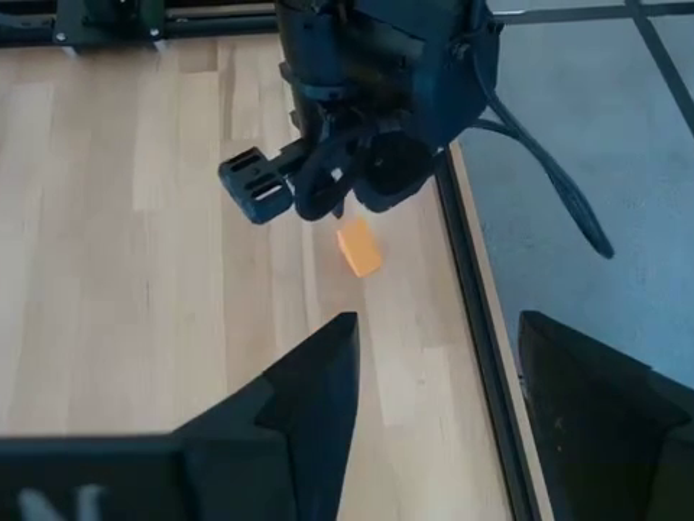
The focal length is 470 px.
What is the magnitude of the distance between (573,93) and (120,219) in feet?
5.21

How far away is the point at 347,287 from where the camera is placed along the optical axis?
1.608 feet

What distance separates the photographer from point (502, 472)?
0.42 metres

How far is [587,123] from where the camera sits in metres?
1.53

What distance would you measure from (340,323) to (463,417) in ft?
1.27

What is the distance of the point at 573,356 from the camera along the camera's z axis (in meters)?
0.08

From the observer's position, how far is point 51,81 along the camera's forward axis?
1.929ft

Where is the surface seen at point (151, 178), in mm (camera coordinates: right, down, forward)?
(-216, -91, 538)

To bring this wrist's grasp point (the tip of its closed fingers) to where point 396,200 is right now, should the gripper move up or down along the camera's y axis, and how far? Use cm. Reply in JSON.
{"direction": "up", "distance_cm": 5.8}

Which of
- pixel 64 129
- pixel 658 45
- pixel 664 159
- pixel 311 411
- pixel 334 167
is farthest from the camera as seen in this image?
pixel 658 45

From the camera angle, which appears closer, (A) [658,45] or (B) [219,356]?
(B) [219,356]

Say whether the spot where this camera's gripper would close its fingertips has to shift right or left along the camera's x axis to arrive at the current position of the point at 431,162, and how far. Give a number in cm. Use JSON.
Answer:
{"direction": "right", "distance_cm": 3.7}

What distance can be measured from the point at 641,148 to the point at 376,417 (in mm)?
1530

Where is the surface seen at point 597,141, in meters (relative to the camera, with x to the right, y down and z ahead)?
(0.853, -0.406, 1.506)

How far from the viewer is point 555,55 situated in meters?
1.65

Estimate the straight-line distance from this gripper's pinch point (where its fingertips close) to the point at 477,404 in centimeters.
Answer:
37.3

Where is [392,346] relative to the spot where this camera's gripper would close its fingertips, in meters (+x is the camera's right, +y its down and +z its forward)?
(0.026, 0.068, 0.359)

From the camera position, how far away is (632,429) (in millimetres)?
58

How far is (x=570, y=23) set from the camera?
1714 millimetres

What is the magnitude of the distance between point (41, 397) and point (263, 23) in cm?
49.2

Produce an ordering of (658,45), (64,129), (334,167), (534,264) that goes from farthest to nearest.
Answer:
(658,45) → (534,264) → (64,129) → (334,167)

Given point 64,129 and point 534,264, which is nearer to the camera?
point 64,129

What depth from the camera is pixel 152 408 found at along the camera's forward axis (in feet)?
1.46

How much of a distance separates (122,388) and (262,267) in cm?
17.1

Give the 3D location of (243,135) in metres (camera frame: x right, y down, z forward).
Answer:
(-0.120, -0.147, 0.561)

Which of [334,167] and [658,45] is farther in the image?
[658,45]

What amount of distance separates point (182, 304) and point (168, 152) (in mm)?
184
